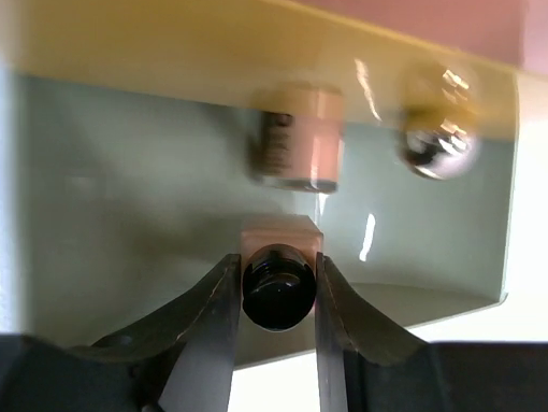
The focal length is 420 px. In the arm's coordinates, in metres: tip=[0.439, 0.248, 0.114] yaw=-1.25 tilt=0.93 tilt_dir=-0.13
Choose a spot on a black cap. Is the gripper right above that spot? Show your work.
Black cap: at (279, 292)
Where the gripper would land: (278, 265)
Offset right in the image ≈ -0.010 m
Offset up in the image ≈ -0.004 m
Image right, in the arm's axes = (cos(yaw), sin(yaw)) = (cos(-1.25), sin(-1.25)) = (0.315, -0.949)
Image up, in the arm's axes = (-sin(yaw), cos(yaw)) = (0.949, 0.315)
Move = offset right * image right + offset up * image up = -0.010 * (0.315, -0.949) + (-0.004) * (0.949, 0.315) = (-0.007, 0.008) m
Goal = tip + move = (0.439, 0.248) + (-0.007, 0.008) = (0.432, 0.256) m
Distance to move = sqrt((-0.007)^2 + 0.008^2) = 0.011 m
Lined up (within 0.02 m)? 0.011 < 0.02, so yes
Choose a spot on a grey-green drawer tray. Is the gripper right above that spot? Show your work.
Grey-green drawer tray: at (114, 192)
Where the gripper would land: (278, 265)
Offset right in the image ≈ -0.042 m
Offset up in the image ≈ 0.023 m
Image right, in the arm's axes = (cos(yaw), sin(yaw)) = (cos(-1.25), sin(-1.25)) = (0.315, -0.949)
Image up, in the arm's axes = (-sin(yaw), cos(yaw)) = (0.949, 0.315)
Move = offset right * image right + offset up * image up = -0.042 * (0.315, -0.949) + 0.023 * (0.949, 0.315) = (0.009, 0.047) m
Goal = tip + move = (0.439, 0.248) + (0.009, 0.047) = (0.448, 0.295) m
Distance to move = sqrt(0.009^2 + 0.047^2) = 0.048 m
Lined up (within 0.02 m)? 0.048 >= 0.02, so no
